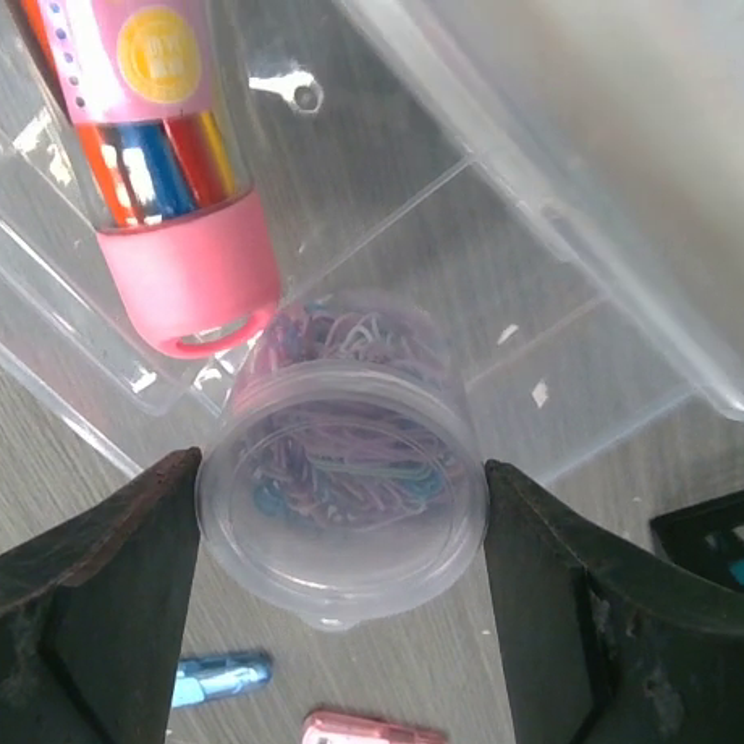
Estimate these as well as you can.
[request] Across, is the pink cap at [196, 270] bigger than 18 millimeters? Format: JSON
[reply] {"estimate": true}
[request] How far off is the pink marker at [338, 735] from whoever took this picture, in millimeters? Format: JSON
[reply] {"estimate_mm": 391}
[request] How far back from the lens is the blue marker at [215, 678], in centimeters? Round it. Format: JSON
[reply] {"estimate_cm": 37}
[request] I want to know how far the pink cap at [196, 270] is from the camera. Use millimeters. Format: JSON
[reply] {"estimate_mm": 171}
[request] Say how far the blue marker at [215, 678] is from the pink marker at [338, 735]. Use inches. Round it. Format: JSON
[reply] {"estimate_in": 3}
